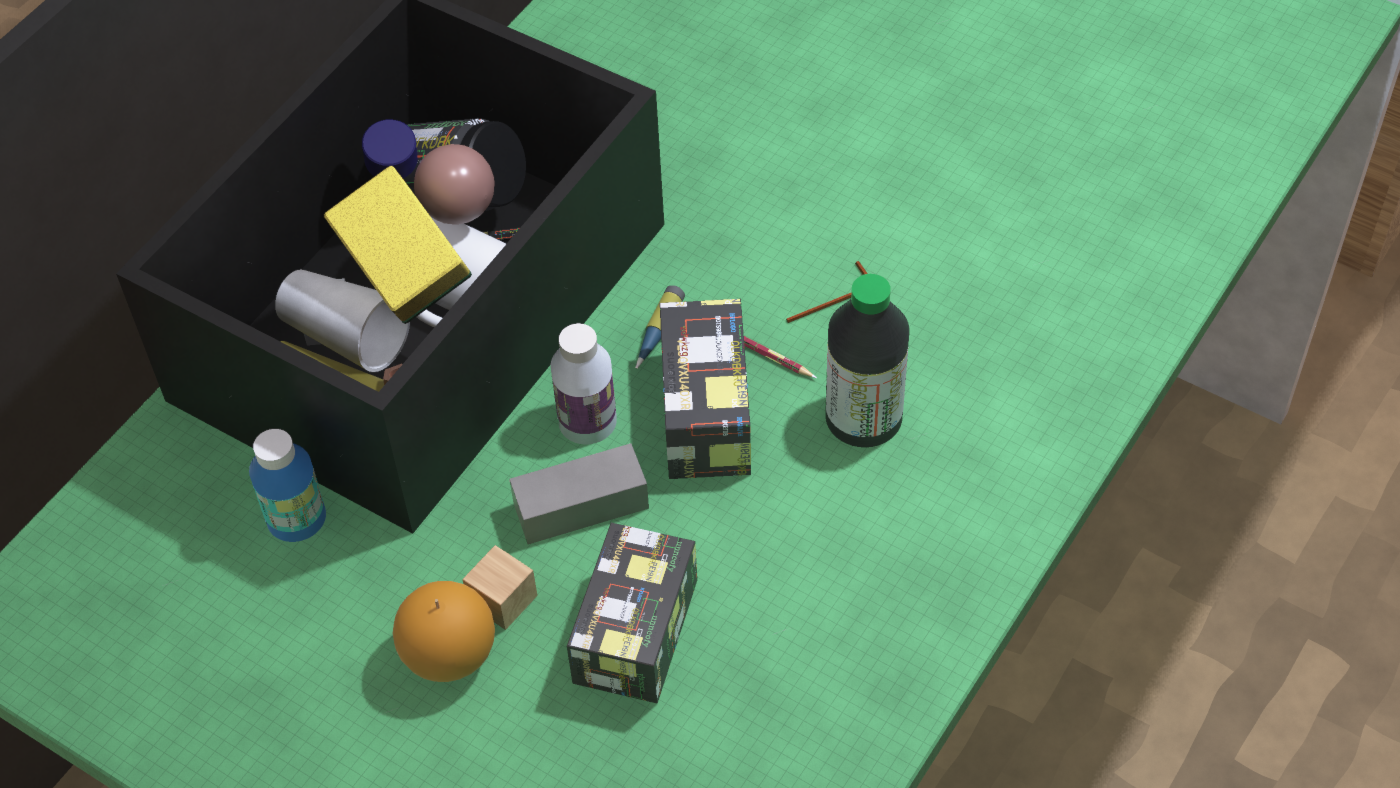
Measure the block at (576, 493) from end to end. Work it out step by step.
Actual size ≈ 10.4 cm
Endpoints: (517, 512), (642, 474)
Size in pixels = √((642 - 517)² + (512 - 474)²) = 131 px
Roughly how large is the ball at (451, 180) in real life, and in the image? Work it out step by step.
Actual size ≈ 6.5 cm
Endpoints: (431, 152), (478, 216)
Size in pixels = √((478 - 431)² + (216 - 152)²) = 79 px
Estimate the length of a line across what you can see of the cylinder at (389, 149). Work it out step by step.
Actual size ≈ 4.5 cm
Endpoints: (363, 149), (416, 149)
Size in pixels = 416 - 363 = 53 px
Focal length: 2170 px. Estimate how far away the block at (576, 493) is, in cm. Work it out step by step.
Depth = focal length · actual size / size in pixels = 2170 · 10.4 / 131 = 172.3 cm
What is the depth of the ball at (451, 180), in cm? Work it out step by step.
Depth = focal length · actual size / size in pixels = 2170 · 6.5 / 79 = 178.5 cm
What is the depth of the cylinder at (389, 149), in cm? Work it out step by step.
Depth = focal length · actual size / size in pixels = 2170 · 4.5 / 53 = 184.2 cm
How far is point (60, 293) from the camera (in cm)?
200.8
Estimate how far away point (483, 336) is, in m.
1.707
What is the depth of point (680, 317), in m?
1.781
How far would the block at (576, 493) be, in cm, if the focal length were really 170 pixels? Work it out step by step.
Depth = focal length · actual size / size in pixels = 170 · 10.4 / 131 = 13.5 cm
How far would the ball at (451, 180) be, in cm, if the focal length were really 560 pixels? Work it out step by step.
Depth = focal length · actual size / size in pixels = 560 · 6.5 / 79 = 46.1 cm
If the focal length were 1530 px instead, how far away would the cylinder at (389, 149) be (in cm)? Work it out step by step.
Depth = focal length · actual size / size in pixels = 1530 · 4.5 / 53 = 129.9 cm
